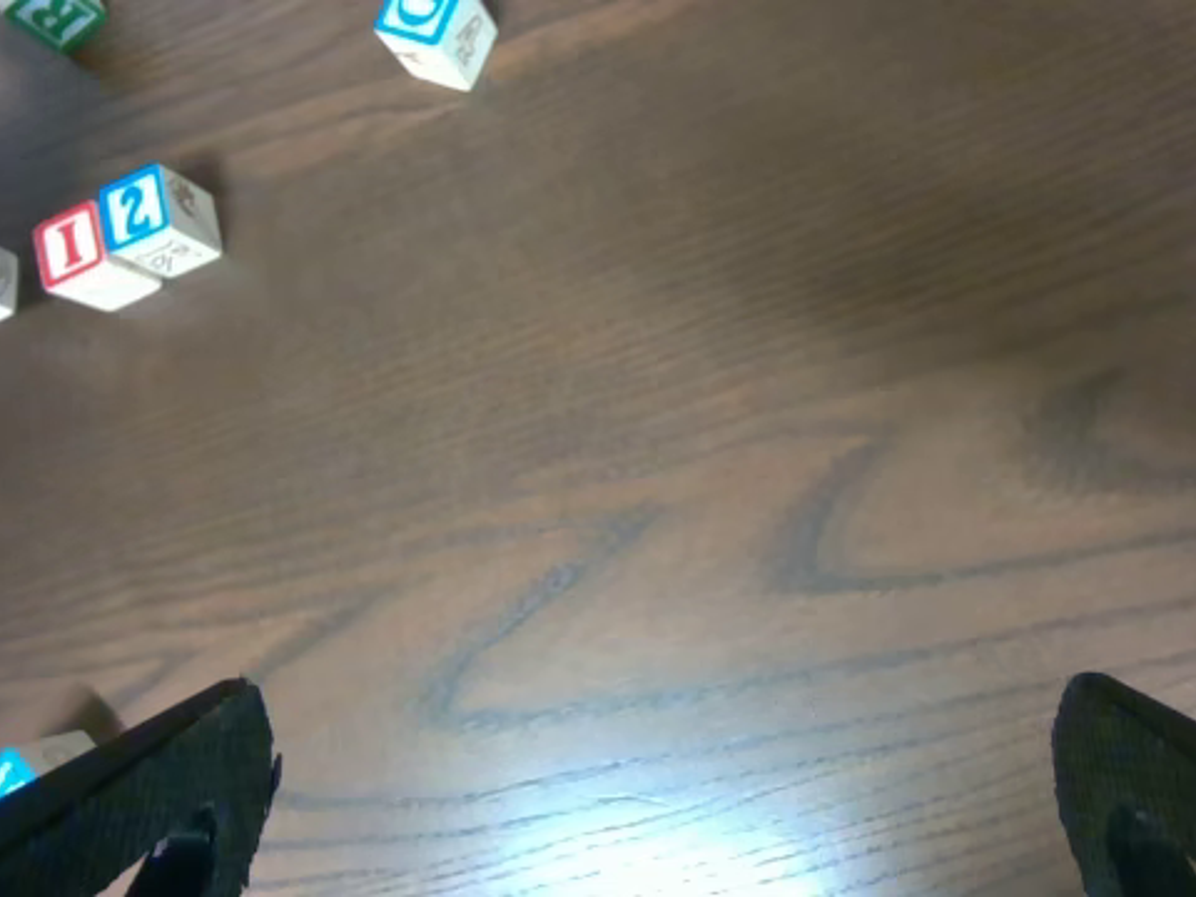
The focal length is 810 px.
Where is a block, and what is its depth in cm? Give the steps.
Pixel: (155, 208)
Edge pixels: (148, 168), (170, 278)
Size in pixels = √((170 - 148)² + (278 - 168)²) = 112 px
Actual size ≈ 4.4 cm
Distance = focal length · actual size / size in pixels = 810 · 4.4 / 112 = 31.8 cm
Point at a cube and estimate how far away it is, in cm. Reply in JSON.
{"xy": [90, 277], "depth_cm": 31.8}
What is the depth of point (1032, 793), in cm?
24.6
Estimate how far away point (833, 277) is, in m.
0.282
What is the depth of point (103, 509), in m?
0.332
